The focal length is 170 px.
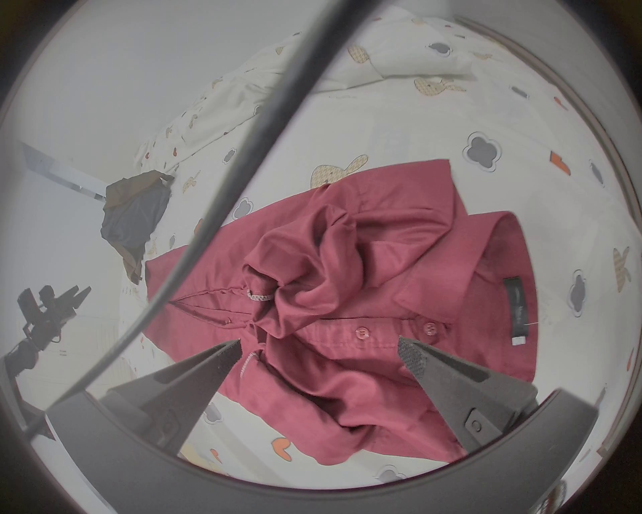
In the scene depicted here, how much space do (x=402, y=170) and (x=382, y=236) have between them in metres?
0.07

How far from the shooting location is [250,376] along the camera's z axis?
0.14 m

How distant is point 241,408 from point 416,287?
0.28 m

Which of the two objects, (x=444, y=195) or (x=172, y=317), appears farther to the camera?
(x=172, y=317)

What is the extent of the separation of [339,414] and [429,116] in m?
0.35

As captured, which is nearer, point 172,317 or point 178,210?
point 172,317

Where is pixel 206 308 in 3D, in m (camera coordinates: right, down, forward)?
(-0.183, 0.081, 0.243)

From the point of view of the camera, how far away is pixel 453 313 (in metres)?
0.11

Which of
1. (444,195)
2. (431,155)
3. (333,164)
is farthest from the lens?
(333,164)

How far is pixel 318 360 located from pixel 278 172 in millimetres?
262

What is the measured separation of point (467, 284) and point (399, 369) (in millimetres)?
89

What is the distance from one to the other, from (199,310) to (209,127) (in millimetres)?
530

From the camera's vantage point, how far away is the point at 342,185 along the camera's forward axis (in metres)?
0.16

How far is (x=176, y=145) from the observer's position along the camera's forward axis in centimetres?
56.3

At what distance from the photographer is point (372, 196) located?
0.502 feet

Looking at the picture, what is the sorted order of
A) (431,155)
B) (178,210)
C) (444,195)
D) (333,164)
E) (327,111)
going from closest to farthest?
(444,195) < (431,155) < (333,164) < (327,111) < (178,210)

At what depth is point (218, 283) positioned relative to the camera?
0.22m

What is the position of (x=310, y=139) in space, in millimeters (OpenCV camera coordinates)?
(-17, -189, 245)

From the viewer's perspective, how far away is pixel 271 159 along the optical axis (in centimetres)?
27.0

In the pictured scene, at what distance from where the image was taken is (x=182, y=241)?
34.7cm

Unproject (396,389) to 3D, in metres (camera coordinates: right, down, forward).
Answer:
(0.057, 0.098, 0.105)

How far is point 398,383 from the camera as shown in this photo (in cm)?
11.2

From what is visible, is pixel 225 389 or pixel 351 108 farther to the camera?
pixel 351 108
